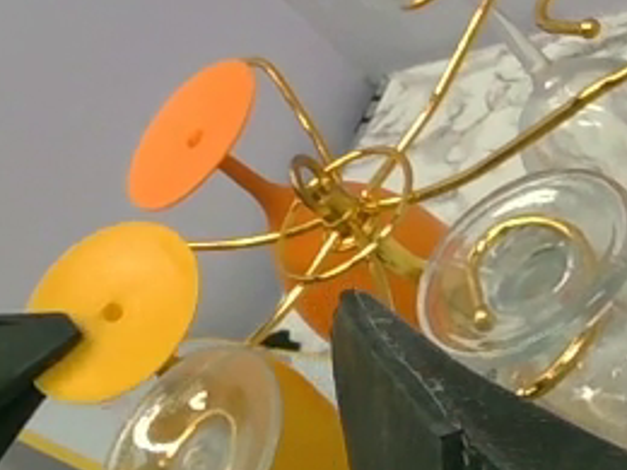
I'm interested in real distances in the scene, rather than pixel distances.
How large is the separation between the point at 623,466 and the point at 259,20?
91.8cm

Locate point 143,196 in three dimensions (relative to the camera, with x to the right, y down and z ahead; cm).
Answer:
(-7.2, -1.6, 39.1)

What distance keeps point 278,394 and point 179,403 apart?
0.122ft

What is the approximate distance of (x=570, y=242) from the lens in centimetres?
21.9

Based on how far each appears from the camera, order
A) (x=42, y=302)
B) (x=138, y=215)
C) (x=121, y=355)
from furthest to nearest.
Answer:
(x=138, y=215) → (x=42, y=302) → (x=121, y=355)

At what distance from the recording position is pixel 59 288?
36.7 cm

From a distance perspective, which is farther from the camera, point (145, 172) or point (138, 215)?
point (138, 215)

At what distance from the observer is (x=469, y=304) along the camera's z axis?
227mm

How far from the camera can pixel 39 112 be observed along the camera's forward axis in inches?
31.72

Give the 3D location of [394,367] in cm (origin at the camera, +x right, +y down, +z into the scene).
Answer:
(0.9, 1.5, 10.9)

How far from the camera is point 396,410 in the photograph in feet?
0.34

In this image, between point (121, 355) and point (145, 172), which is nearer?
point (121, 355)

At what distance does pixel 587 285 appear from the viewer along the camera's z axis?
210 millimetres

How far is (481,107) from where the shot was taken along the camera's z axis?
871 mm

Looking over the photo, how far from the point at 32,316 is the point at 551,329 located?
0.19 metres

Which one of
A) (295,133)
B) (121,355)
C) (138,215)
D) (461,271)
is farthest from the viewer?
(295,133)

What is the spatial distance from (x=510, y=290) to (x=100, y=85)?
68.2 cm

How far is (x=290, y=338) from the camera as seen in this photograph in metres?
0.85

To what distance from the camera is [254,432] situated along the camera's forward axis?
251mm

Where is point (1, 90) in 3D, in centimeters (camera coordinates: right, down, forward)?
(-26.8, -12.4, 78.2)

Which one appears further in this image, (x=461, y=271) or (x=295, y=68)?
(x=295, y=68)

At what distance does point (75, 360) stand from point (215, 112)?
4.67 inches
